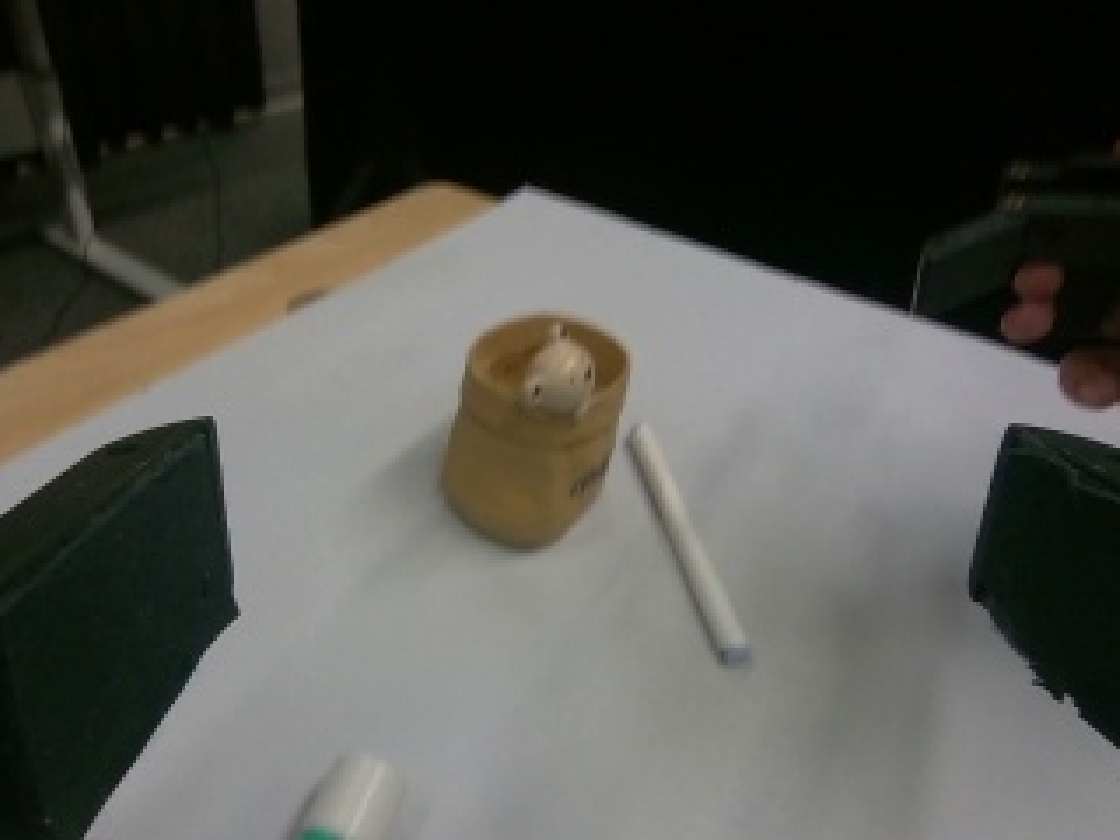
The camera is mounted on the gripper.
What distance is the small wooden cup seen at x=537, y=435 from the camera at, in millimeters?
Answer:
Estimated at 310 millimeters.
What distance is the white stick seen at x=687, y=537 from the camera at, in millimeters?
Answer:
Estimated at 349 millimeters.
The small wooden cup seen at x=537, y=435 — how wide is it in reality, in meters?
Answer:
roughly 0.07 meters
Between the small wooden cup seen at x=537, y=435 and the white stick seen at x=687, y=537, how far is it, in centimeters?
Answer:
Around 9 centimeters.
